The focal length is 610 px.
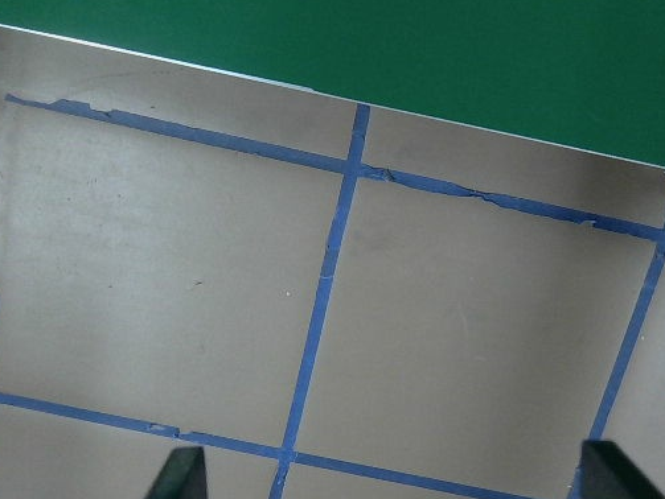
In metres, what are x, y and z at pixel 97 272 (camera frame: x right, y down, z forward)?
(-0.178, 0.017, 0.469)

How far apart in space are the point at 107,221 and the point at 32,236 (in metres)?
0.059

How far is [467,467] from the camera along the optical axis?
504 mm

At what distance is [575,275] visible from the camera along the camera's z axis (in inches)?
18.09

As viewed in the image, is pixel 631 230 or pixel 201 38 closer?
pixel 201 38

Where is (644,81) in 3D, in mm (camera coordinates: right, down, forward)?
(181, -98, 351)

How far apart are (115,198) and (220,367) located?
0.498 ft

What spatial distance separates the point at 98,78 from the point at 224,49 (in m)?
0.128

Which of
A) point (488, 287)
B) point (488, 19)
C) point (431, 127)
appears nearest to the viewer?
point (488, 19)

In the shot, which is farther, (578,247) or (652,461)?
(652,461)

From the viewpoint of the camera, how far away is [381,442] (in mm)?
500

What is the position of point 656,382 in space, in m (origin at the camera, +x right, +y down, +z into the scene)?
(0.254, 0.104, 0.480)

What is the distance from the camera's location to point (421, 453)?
0.501m

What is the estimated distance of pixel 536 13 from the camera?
345 mm

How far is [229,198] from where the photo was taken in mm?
451

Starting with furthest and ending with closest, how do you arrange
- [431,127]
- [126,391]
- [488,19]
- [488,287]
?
1. [126,391]
2. [488,287]
3. [431,127]
4. [488,19]

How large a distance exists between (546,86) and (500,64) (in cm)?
3.0

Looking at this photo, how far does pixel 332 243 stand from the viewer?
1.503 ft

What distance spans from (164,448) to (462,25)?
392 mm

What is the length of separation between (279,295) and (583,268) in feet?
0.753

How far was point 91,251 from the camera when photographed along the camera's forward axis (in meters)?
0.464

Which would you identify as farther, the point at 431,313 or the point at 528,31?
the point at 431,313

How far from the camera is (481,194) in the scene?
44.5 cm
